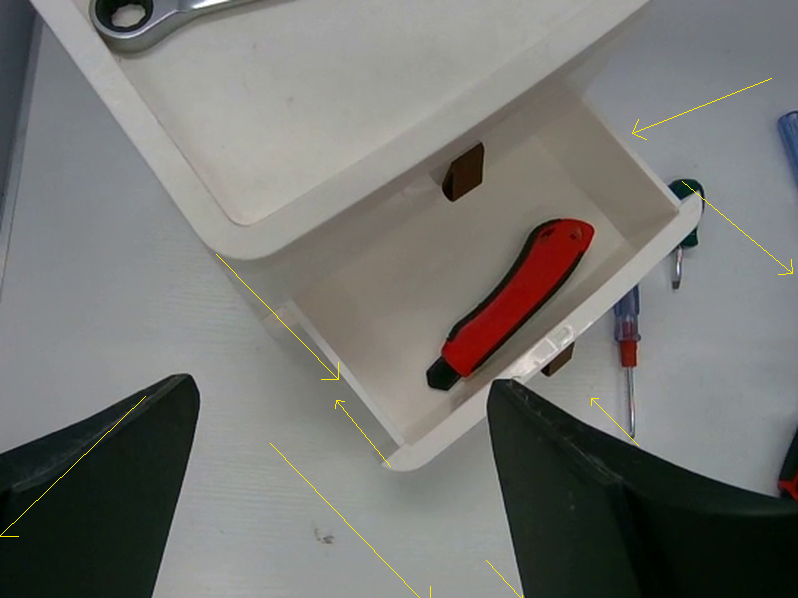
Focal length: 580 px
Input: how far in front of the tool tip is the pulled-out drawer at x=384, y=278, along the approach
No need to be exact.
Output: About 206 millimeters.
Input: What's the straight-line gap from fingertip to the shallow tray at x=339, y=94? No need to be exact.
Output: About 173 millimeters straight-line.
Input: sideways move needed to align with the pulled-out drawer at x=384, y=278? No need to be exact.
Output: That's 20 millimeters right.
